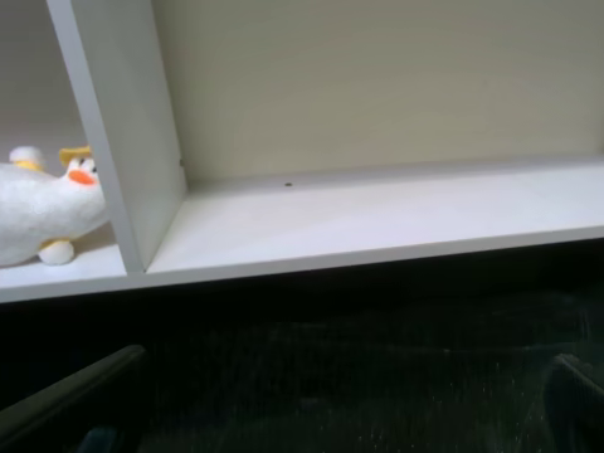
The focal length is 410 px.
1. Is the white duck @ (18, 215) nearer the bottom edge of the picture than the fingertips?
no
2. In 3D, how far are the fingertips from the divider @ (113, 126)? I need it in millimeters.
248
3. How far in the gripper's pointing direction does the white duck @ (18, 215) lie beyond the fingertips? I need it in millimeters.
178
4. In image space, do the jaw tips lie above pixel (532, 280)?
no
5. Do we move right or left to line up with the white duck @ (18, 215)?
left
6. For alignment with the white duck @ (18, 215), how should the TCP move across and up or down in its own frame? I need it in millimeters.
234 left and 52 down
